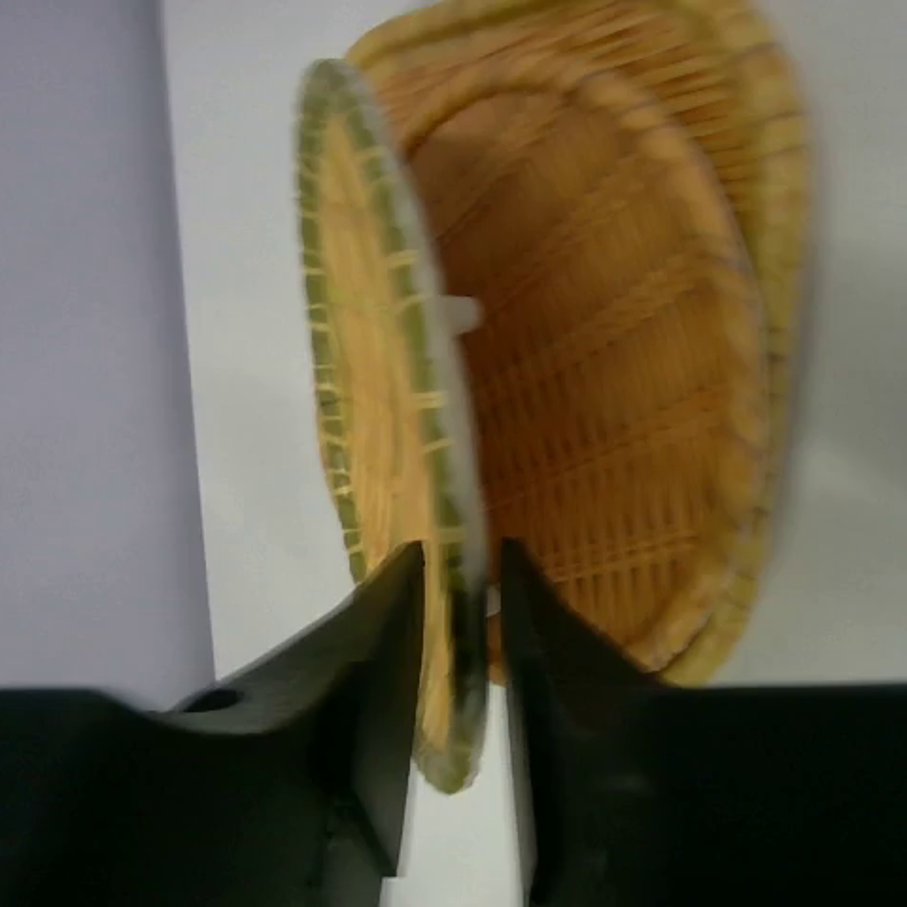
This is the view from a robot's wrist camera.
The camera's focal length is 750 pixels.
- Lateral offset direction of the tan woven plate located at (705, 57) relative to the TCP: left or right? Return JSON.
- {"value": "right"}
- tcp to the tan woven plate located at (705, 57) along the approach axis, how far
[m] Return JSON.
- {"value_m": 0.08}
